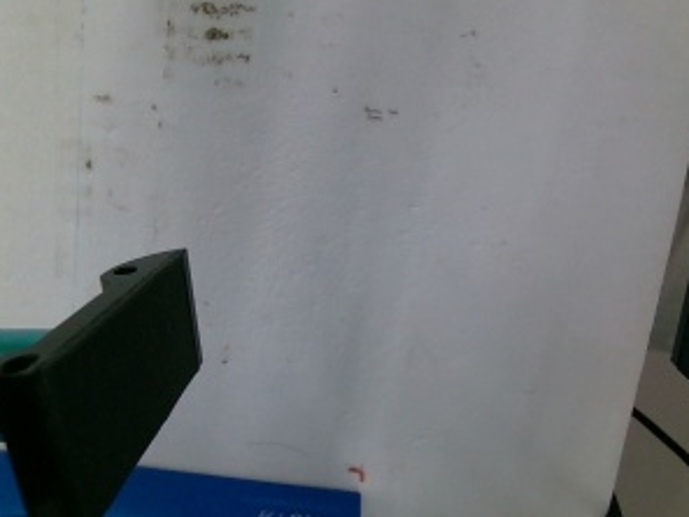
camera depth of the spot at pixel column 152, row 413 (centimetres) ... 8.5
camera-to-spot at pixel column 38, row 248 distance (centimetres) ... 25.8
the spot at pixel column 38, row 248 → the spot at pixel column 159, row 492 length (centimetres) ... 13.5
3D dist the spot at pixel column 152, row 413 to the spot at pixel column 466, row 47 (centimetres) ... 21.6
the spot at pixel column 159, row 492 distance from viewpoint (centimetres) ... 26.4
the spot at pixel column 292, row 425 camera distance (centimetres) ... 26.9
depth at the spot at pixel column 466, row 47 (centimetres) ... 23.6
